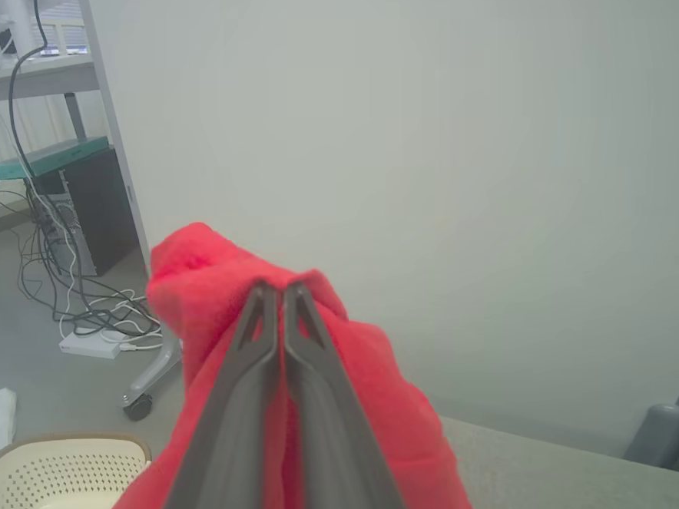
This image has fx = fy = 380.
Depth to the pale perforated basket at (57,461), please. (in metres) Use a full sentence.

Looking through the camera, the pale perforated basket at (57,461) is about 0.596 m away.

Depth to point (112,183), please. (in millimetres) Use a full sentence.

From where the picture was taken, point (112,183) is about 1477 mm away.

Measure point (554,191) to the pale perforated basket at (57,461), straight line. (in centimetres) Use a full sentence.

The segment joining point (554,191) and the pale perforated basket at (57,461) has a length of 90.2 cm.

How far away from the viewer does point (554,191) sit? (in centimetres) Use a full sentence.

Point (554,191) appears at a camera distance of 49.7 cm.

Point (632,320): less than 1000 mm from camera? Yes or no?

yes

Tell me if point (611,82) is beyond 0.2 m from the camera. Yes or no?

yes

